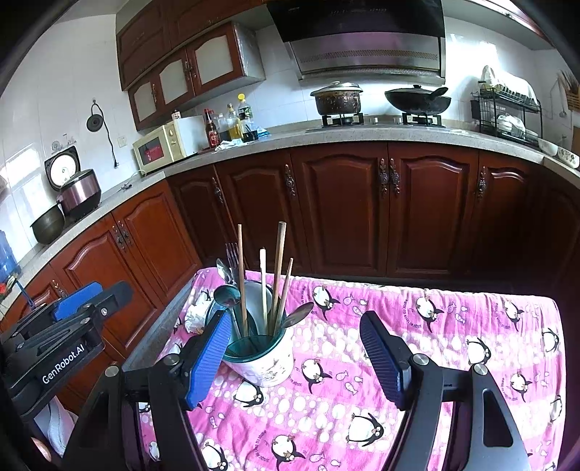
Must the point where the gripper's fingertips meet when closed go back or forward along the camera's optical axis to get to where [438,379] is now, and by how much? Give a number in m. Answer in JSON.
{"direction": "back", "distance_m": 0.069}

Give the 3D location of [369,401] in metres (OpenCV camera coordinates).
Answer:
(0.113, 0.213, 0.266)

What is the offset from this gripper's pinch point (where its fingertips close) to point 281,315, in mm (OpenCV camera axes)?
(-16, 41, 163)

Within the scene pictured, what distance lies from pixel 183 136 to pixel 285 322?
1436mm

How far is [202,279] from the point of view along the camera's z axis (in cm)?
53.4

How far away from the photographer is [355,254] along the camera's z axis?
3.468ft

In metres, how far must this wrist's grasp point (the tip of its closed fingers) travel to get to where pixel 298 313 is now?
0.136

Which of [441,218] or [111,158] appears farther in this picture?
[111,158]

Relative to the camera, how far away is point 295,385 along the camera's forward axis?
315 millimetres

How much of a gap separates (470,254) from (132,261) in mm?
1700

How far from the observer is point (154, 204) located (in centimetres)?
107.0

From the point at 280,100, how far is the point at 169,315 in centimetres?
153.2

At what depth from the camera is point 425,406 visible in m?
0.051

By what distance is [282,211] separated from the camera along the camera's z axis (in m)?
1.044

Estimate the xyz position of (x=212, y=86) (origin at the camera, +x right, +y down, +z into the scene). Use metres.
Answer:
(-0.467, -1.007, 0.969)

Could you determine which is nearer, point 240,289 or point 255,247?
point 240,289

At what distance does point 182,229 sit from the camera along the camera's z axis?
129.2 centimetres

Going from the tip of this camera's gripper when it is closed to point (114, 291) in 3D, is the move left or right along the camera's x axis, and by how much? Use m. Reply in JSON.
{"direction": "left", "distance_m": 0.132}

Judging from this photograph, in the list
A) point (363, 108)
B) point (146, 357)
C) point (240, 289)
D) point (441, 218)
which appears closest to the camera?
point (240, 289)

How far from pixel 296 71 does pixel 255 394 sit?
57.95 inches

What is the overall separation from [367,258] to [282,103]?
109.4 centimetres

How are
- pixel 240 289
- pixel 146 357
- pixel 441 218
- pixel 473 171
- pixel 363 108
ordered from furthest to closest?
pixel 363 108 > pixel 146 357 > pixel 441 218 > pixel 473 171 > pixel 240 289

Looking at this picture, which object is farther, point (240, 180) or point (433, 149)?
point (240, 180)

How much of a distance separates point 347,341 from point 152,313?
3.885 ft

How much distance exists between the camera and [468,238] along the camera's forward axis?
2.572 feet

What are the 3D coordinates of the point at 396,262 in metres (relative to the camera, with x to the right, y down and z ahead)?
(0.505, 0.023, 1.001)

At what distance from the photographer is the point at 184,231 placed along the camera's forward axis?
131.1 centimetres
